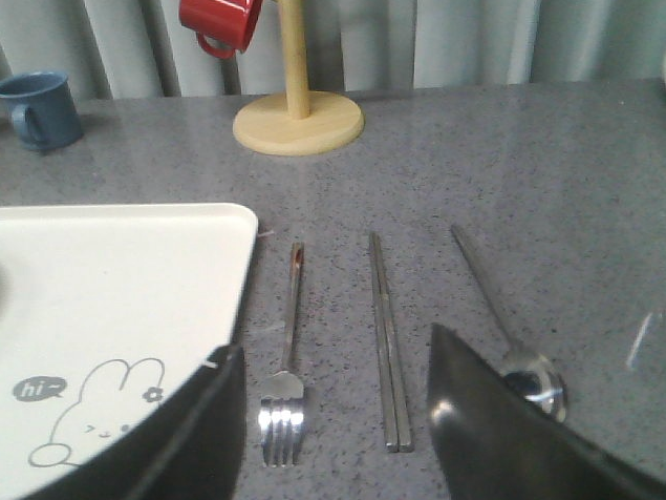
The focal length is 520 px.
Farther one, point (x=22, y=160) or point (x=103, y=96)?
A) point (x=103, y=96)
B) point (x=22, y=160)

A

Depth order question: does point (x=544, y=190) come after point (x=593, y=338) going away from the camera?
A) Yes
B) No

A

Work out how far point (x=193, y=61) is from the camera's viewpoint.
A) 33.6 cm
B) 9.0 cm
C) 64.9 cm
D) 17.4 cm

C

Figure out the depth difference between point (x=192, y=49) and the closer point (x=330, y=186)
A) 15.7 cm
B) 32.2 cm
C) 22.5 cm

A

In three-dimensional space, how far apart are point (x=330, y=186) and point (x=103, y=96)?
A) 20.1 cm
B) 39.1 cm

B

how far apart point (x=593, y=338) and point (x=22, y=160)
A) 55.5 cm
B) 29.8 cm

A

